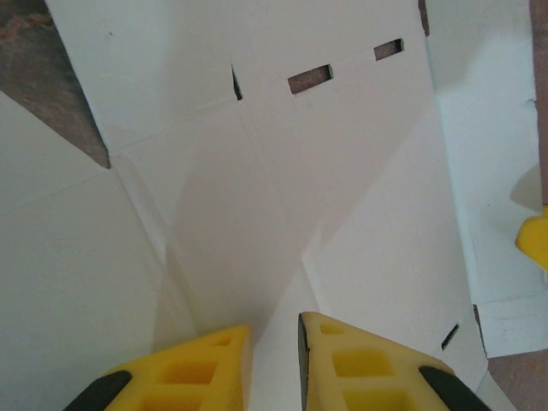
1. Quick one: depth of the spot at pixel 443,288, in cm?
Close to 16.0 centimeters.
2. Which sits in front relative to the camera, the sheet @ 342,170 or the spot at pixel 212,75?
It looks like the spot at pixel 212,75 is nearer.
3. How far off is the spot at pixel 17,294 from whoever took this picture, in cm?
6.5 centimeters, roughly.
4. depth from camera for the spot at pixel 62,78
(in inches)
Looks like 2.6 inches.
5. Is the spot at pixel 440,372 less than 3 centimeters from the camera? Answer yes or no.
No.
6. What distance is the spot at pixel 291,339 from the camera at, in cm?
Roughly 10.7 centimeters from the viewpoint.
